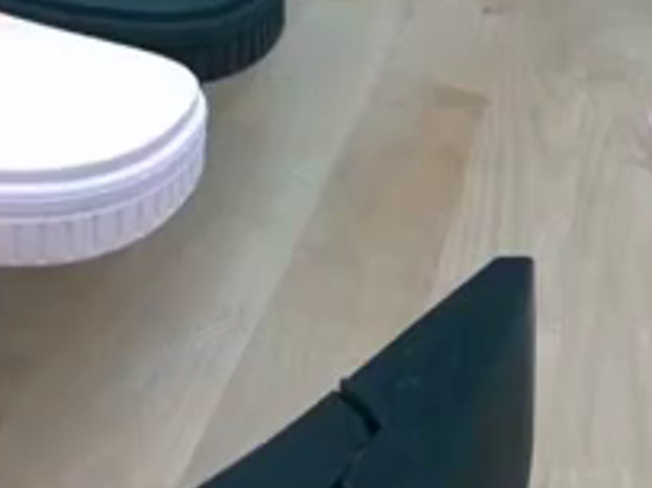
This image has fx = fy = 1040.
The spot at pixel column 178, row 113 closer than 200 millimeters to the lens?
No
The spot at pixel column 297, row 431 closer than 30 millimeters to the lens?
No
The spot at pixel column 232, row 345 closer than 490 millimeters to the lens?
Yes
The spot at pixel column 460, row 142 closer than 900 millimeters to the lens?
Yes
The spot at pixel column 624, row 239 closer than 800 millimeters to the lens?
Yes
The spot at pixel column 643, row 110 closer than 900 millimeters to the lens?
Yes
